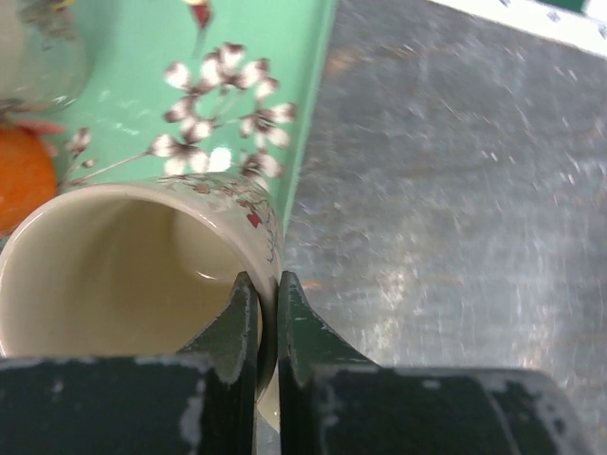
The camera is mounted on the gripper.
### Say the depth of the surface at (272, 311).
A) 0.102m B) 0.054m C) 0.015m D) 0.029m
A

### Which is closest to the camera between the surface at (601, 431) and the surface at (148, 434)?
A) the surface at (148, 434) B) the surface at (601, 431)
A

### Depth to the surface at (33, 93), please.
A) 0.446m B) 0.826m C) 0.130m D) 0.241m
D

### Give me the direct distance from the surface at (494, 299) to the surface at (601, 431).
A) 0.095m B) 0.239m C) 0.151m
C

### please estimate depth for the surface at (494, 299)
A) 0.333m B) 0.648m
A

